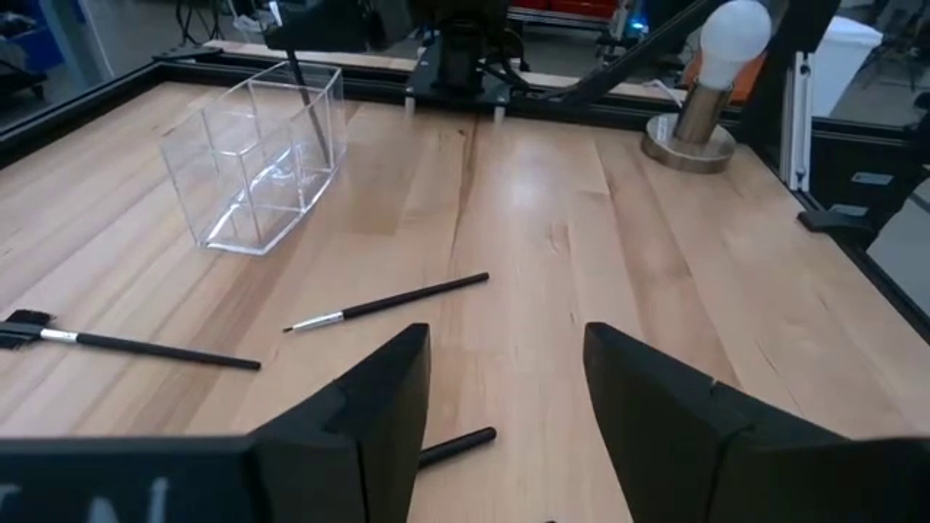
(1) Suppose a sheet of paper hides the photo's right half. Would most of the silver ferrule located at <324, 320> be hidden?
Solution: no
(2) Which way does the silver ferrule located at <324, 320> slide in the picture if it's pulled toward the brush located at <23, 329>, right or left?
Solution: left
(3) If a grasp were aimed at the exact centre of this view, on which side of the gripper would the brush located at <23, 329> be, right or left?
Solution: left
